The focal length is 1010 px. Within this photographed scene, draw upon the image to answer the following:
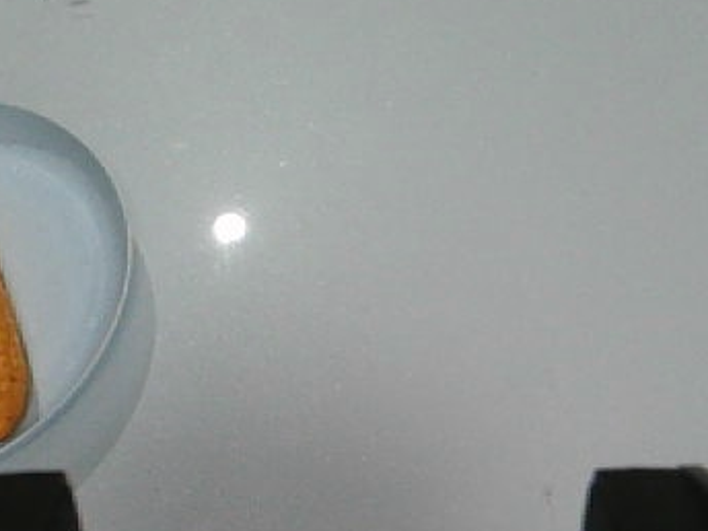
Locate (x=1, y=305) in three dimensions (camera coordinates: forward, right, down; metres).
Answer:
(0.398, -0.140, 0.016)

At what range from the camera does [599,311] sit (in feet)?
1.371

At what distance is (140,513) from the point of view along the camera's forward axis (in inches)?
15.14

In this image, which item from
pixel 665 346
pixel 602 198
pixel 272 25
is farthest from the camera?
pixel 272 25

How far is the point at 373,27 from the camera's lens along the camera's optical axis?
494mm

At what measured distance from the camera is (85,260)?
1.427ft

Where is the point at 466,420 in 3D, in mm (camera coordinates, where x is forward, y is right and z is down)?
(397, 44, 61)

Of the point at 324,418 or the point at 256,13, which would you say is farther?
the point at 256,13

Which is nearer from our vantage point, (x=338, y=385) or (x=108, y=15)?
(x=338, y=385)

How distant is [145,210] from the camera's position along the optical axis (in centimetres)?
44.8

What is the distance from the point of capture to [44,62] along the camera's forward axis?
1.610 ft

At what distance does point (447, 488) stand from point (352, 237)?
11.6cm

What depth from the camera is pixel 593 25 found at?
0.490 metres

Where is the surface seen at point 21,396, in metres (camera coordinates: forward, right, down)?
(0.390, -0.130, 0.051)

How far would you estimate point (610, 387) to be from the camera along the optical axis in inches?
15.82

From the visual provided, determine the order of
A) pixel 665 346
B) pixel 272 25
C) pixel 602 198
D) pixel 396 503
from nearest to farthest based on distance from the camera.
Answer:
pixel 396 503 → pixel 665 346 → pixel 602 198 → pixel 272 25

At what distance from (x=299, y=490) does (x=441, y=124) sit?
18.0 cm

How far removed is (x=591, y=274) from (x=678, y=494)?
32.8 centimetres

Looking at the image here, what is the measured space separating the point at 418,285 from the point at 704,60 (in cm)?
17.6

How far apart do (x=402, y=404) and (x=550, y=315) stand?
7.2 cm

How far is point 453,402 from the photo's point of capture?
0.401m

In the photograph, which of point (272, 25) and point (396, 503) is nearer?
point (396, 503)

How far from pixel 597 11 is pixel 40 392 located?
31.2cm
